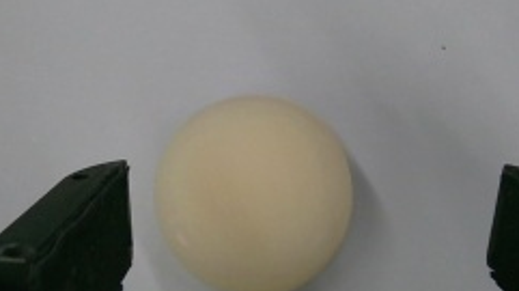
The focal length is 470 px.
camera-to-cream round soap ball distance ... 6 inches
